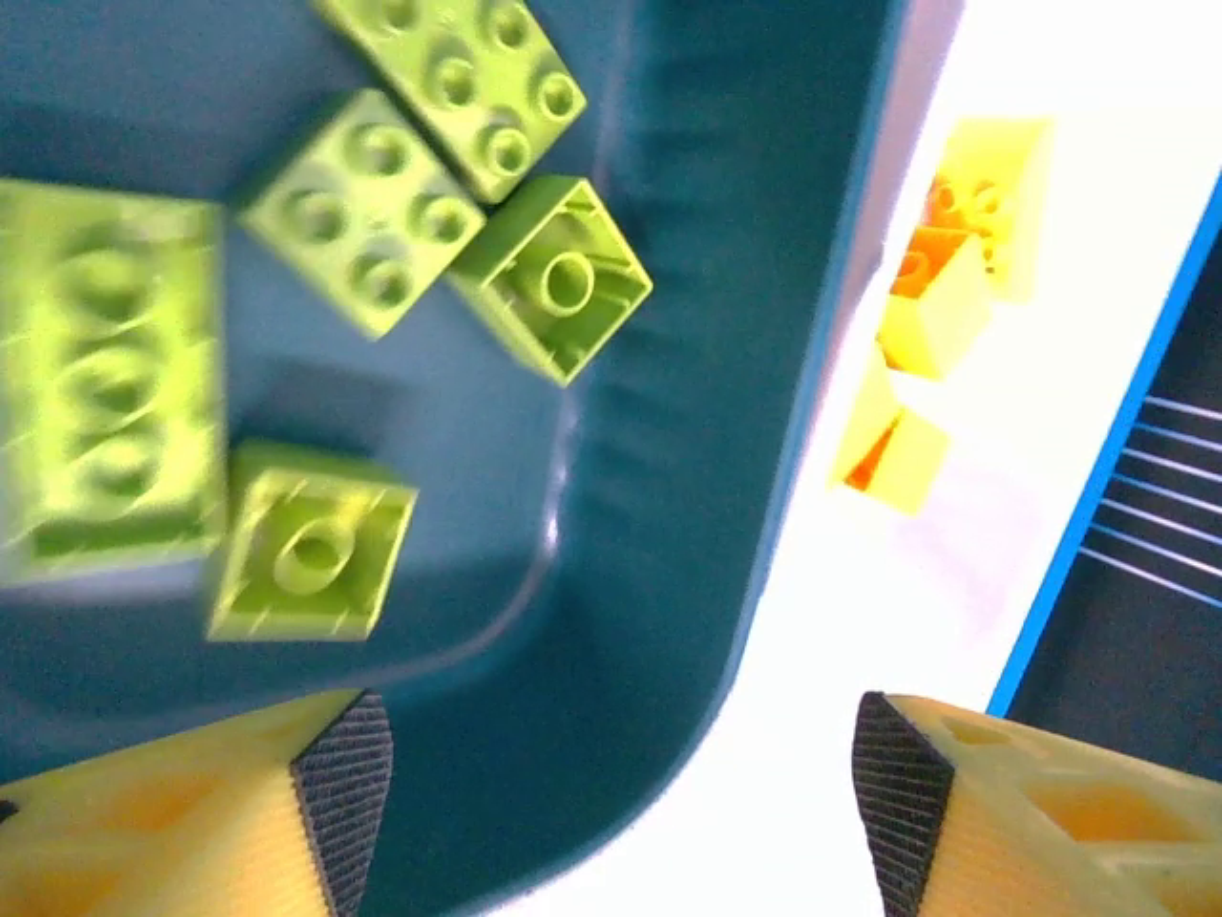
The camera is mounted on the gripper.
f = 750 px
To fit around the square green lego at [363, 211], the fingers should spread 31 mm.
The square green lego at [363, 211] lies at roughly 132 mm from the camera.
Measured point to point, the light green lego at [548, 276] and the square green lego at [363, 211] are 41 mm apart.
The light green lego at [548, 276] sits 157 mm from the camera.
